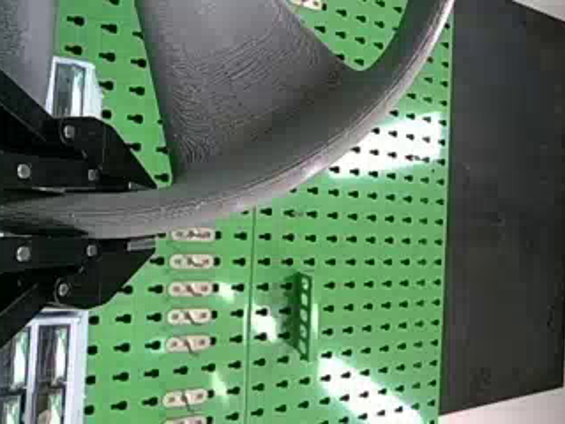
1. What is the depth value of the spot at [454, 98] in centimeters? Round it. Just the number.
100
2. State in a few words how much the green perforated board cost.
Can't tell from the photo.
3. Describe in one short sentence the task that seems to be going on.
A robot gripper is holding a large grey curved object in front of a green pegboard.
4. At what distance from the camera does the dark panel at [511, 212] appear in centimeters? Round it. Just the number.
108
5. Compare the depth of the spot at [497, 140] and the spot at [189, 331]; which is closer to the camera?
spot at [189, 331]
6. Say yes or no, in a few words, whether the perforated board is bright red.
No, it's green.
